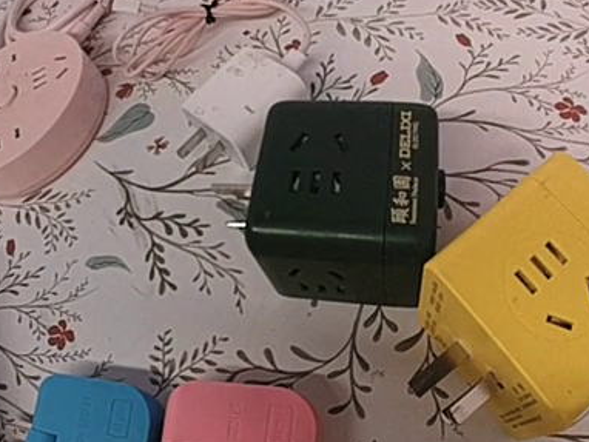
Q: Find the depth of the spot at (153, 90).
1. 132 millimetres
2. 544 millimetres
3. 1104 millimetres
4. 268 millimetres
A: 4
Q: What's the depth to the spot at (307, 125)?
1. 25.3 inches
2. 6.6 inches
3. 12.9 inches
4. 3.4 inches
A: 2
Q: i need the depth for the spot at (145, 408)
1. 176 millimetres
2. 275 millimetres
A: 1
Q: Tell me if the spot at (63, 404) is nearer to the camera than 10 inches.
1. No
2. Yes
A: 2
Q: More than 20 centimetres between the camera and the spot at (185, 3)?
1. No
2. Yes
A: 2
